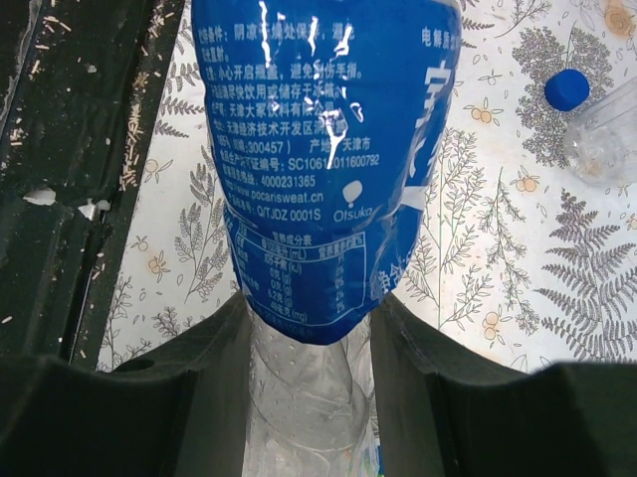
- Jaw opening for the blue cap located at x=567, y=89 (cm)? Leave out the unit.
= 3.2
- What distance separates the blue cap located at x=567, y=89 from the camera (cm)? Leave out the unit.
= 29.5
